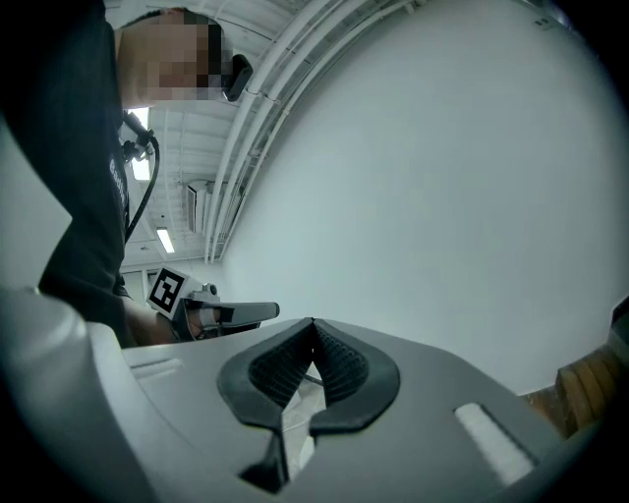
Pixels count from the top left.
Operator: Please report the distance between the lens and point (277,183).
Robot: Approximately 137 cm.
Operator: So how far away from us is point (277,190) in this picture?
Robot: Somewhere near 138 cm.
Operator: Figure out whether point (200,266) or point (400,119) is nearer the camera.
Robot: Point (400,119) is closer.
